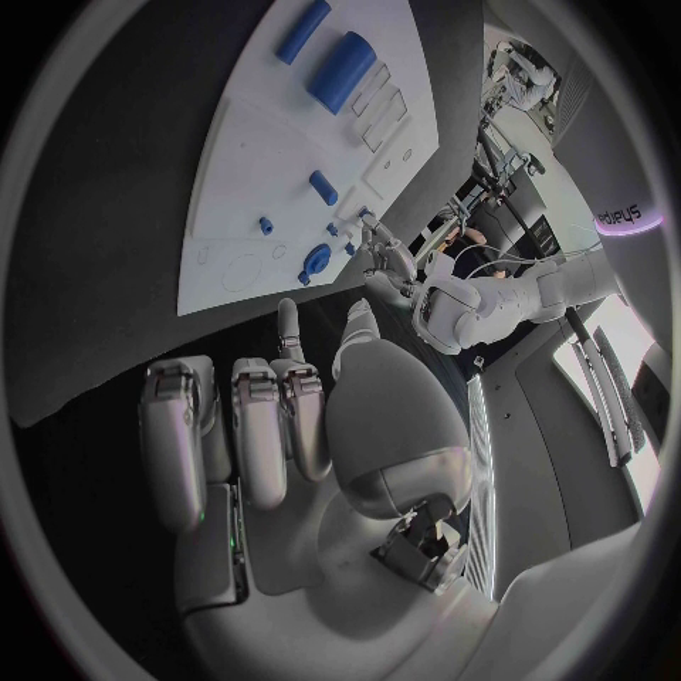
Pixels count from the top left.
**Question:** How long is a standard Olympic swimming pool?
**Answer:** A standard Olympic swimming pool is 50 metres long.

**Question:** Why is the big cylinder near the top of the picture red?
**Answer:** It isn't red; it's blue.

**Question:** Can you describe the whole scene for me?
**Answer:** A robot hand with grey, jointed fingers fills the lower part of a round, wide-angle view. Beyond it, a second robot hand reaches toward blue parts on a white surface that has outlined shapes on it. More equipment and bright areas can be seen in the background on the right.

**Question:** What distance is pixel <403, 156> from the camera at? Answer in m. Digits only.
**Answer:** 0.259

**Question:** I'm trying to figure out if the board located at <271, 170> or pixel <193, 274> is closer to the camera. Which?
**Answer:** board located at <271, 170>

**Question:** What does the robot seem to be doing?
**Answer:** Handling or assembling small parts

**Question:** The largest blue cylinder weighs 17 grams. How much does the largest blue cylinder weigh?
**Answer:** The largest blue cylinder weighs 17 grams.

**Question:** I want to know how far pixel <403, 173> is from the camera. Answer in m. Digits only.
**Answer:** 0.304

